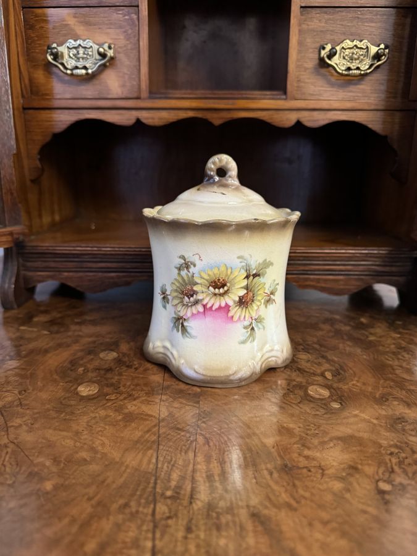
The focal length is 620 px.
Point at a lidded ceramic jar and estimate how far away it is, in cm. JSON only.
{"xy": [219, 280], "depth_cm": 47.3}
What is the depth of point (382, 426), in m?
0.43
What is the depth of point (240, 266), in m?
0.47
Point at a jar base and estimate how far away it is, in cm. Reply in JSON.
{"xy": [216, 382], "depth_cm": 48.4}
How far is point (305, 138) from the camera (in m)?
0.82
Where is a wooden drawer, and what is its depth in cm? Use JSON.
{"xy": [83, 28], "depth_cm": 60.2}
